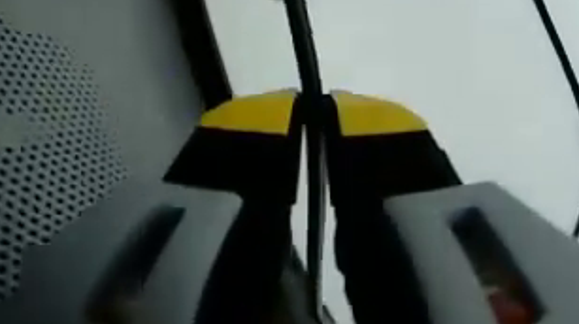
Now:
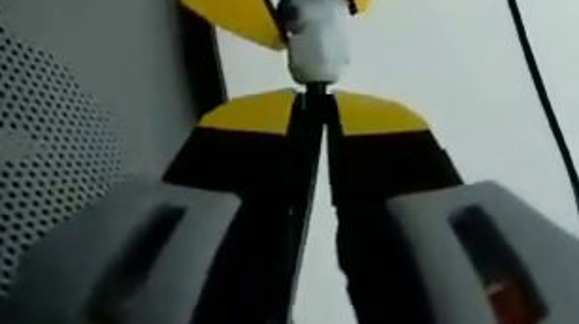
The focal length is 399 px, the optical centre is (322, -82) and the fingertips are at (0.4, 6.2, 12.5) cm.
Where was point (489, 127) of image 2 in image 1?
[490, 51]
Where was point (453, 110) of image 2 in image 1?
[452, 35]
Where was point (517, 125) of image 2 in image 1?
[520, 44]
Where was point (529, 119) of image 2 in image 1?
[532, 39]
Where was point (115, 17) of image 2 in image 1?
out of view
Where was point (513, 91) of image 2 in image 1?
[514, 14]
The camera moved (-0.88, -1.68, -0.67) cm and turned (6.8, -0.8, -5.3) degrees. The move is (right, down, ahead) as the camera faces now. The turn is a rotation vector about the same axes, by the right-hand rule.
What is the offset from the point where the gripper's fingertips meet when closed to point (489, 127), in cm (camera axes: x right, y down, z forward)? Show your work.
Same point in image 1: (490, 51)
Lens distortion: too large to triangulate
Depth ≈ 26.9 cm
Right of the camera ≈ 13.5 cm
Down from the camera ≈ 16.8 cm
Offset = (right, down, depth) − fingertips = (13.5, 16.8, 26.9) − (0.4, 6.2, 12.5) = (13.1, 10.6, 14.4) cm
Would closing now pinch that exact spot? no
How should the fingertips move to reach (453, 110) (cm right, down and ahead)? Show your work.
Same point in image 1: (452, 35)
Lens distortion: too large to triangulate
Depth ≈ 27.0 cm
Right of the camera ≈ 10.1 cm
Down from the camera ≈ 14.8 cm
Offset = (right, down, depth) − fingertips = (10.1, 14.8, 27.0) − (0.4, 6.2, 12.5) = (9.7, 8.6, 14.5) cm
Would closing now pinch that exact spot? no
